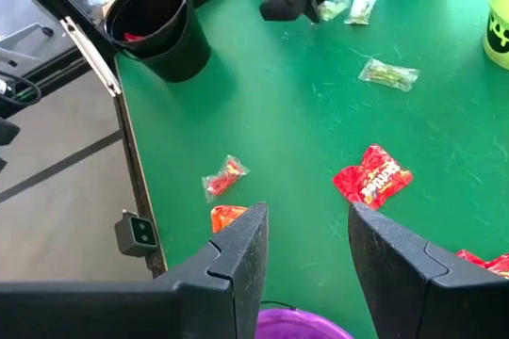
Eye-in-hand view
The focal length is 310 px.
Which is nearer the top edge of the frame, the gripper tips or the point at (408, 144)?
the point at (408, 144)
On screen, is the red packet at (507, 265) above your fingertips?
no
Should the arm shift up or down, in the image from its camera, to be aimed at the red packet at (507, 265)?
down
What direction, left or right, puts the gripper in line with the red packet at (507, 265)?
right
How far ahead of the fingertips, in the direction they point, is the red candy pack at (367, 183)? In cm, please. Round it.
26
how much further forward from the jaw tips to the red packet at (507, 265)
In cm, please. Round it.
16
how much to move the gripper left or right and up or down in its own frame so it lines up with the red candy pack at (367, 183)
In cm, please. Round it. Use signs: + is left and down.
(-9, 10)
